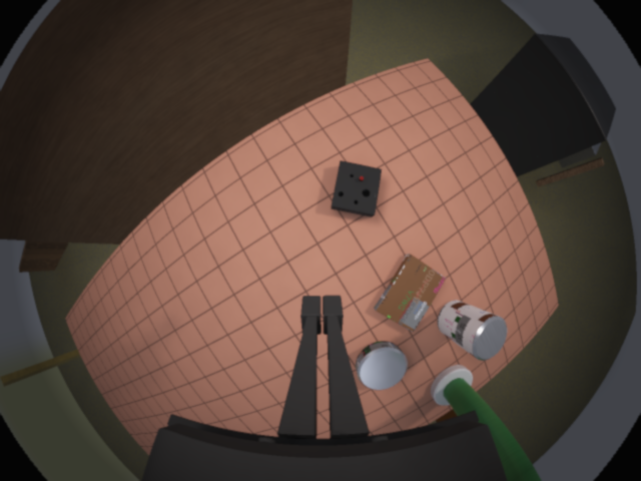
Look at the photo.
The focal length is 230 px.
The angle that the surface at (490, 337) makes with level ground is 0°.
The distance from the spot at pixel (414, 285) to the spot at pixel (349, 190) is 0.18 meters.
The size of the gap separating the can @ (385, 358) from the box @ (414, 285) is 0.03 meters.
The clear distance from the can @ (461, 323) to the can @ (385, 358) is 0.08 meters.
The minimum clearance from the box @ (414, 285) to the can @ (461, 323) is 0.03 meters.
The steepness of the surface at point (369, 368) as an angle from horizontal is 0°.
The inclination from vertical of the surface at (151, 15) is 0°.
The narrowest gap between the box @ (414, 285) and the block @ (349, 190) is 0.08 meters.
